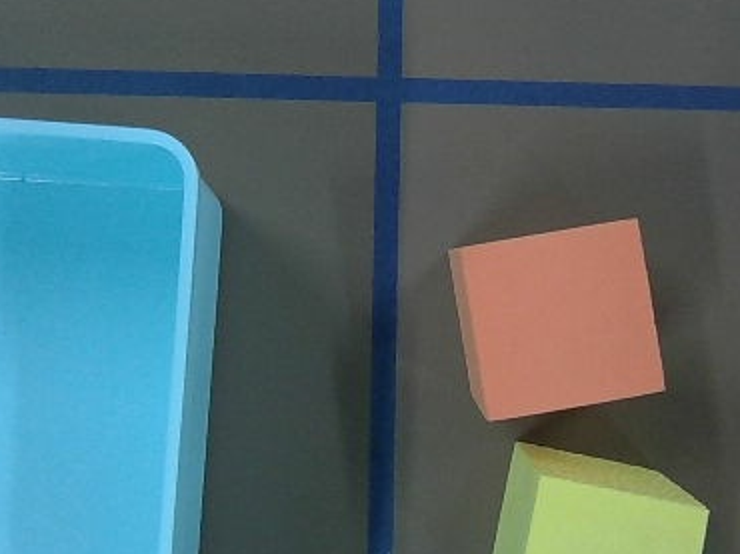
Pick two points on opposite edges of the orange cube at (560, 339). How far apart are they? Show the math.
True span ≈ 6.0 cm
Edges: (543, 234), (572, 406)
Span in the image = √((572 − 543)² + (406 − 234)²) = 174 px
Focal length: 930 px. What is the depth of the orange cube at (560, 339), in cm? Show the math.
Depth = focal length × true span ÷ span in the image = 930 × 6.0 ÷ 174 = 32.1 cm
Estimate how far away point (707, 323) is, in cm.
38.1
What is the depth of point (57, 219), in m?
0.371
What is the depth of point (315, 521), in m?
0.377
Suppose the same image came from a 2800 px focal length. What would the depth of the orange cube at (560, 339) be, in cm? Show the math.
Depth = focal length × true span ÷ span in the image = 2800 × 6.0 ÷ 174 = 96.6 cm
